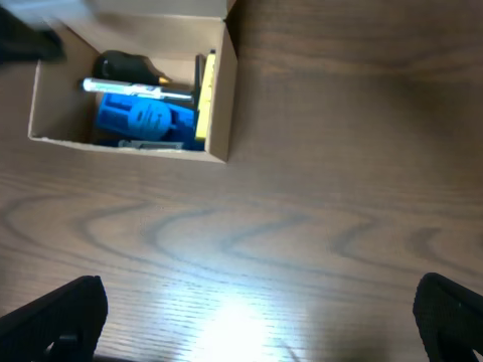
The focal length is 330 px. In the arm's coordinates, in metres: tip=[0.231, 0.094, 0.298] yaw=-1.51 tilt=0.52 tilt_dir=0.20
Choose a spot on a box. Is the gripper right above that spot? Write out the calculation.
Box: pixel (167, 30)
Going straight down, the gripper lands at: (279, 230)
Offset right in the picture ≈ -0.120 m
Offset up in the picture ≈ 0.218 m
Picture right, in the arm's axes = (cos(yaw), sin(yaw)) = (cos(-1.51), sin(-1.51)) = (0.061, -0.998)
Picture up, in the arm's axes = (-sin(yaw), cos(yaw)) = (0.998, 0.061)
Move = offset right · picture right + offset up · picture up = -0.120 · (0.061, -0.998) + 0.218 · (0.998, 0.061) = (0.210, 0.133) m
Target = tip + move = (0.231, 0.094) + (0.210, 0.133) = (0.441, 0.227) m
Length of the move = √(0.210² + 0.133²) = 0.249 m
Lined up (within 0.02 m)? 0.249 ≥ 0.02, so no
